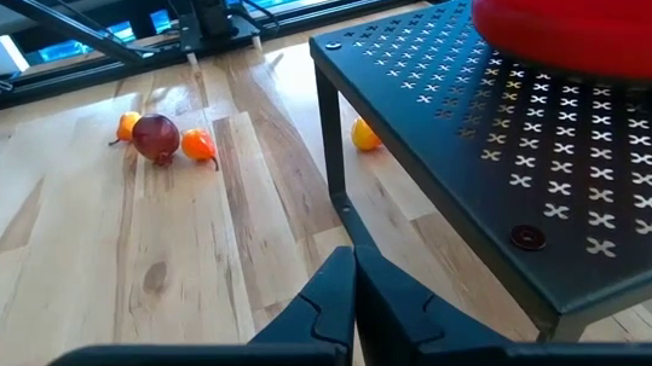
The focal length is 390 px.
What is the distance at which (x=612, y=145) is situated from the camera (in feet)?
0.454

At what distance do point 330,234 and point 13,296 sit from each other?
0.254 meters

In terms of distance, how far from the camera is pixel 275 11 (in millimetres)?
717

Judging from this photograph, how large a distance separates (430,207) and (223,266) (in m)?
0.168

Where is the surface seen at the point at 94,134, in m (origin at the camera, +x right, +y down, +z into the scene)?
(-0.292, -0.061, 0.491)

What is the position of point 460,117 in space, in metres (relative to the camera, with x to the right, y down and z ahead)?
(0.055, -0.027, 0.164)

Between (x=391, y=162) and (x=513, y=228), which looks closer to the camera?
(x=513, y=228)

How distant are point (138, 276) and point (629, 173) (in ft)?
1.009

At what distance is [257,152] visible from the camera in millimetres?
408

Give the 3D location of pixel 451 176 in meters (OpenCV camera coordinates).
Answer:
(0.043, -0.002, 0.137)

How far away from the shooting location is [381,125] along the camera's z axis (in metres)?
0.175

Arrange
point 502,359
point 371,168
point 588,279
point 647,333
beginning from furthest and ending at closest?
point 371,168
point 647,333
point 588,279
point 502,359

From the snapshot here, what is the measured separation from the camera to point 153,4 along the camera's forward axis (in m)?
0.903

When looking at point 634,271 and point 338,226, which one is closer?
point 634,271

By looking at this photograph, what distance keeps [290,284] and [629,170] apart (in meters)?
0.206

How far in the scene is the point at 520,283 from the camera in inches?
4.16

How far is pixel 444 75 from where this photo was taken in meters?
0.194

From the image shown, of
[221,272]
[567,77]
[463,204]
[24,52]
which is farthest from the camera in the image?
[24,52]

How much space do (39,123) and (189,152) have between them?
30.0cm

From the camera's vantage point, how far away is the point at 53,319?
0.278 metres

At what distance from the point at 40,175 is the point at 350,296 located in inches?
19.03

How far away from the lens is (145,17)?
0.908m

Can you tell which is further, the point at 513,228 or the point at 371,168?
the point at 371,168
